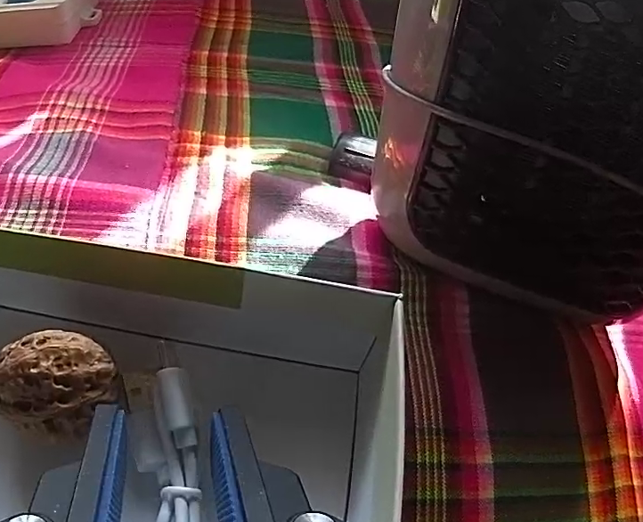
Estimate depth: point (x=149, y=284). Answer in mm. 132
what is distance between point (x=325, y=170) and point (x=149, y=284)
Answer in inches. 4
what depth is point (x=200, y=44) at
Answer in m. 0.28
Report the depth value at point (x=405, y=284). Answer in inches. 7
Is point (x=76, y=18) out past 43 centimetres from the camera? no
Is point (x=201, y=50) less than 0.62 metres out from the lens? yes
